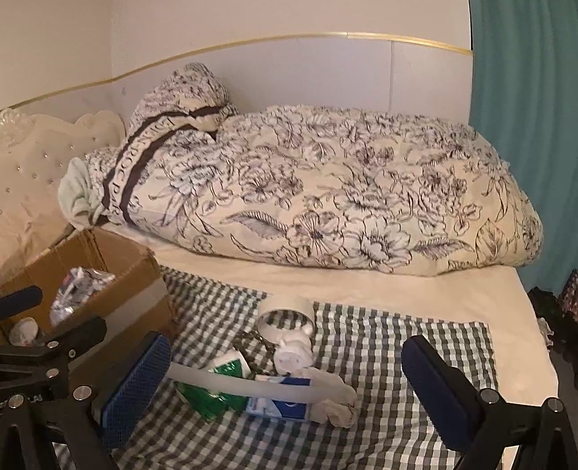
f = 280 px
Please verify whether the lens is less than 17 centimetres from the long white strip located at x=242, y=386. Write 1 for yes and 0 for no.

0

Locate the open cardboard box and estimate the distance from the camera (centimetres).

x=129, y=276, 29.6 centimetres

Locate the floral duvet and estimate the distance from the camera (centimetres).

x=332, y=204, 52.0 centimetres

Is the separation between the pale cloth located at x=339, y=407 and the camera under 52 centimetres? Write 1 for yes and 0 for no.

1

Which object lies further away from the lens, the spot at x=246, y=184 or the spot at x=225, y=320?

spot at x=246, y=184

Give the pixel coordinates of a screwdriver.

Not visible

